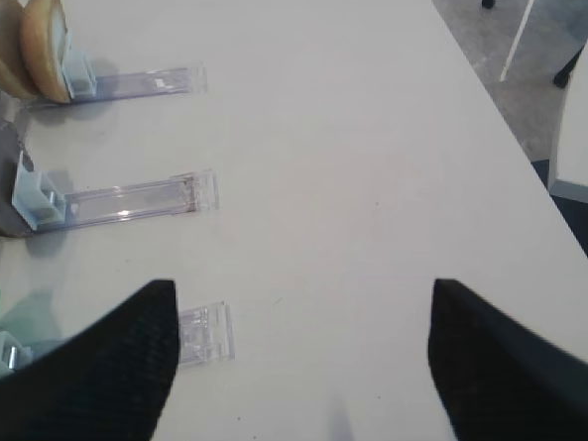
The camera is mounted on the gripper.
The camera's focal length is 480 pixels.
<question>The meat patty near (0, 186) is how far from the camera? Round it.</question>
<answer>about 29 centimetres</answer>
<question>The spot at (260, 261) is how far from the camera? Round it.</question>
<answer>about 32 centimetres</answer>
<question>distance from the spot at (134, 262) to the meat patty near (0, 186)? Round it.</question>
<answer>about 9 centimetres</answer>
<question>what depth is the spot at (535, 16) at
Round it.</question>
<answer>about 177 centimetres</answer>
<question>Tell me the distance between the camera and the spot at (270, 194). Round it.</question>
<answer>about 36 centimetres</answer>
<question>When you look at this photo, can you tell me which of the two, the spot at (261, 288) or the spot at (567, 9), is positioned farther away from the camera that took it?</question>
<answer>the spot at (567, 9)</answer>
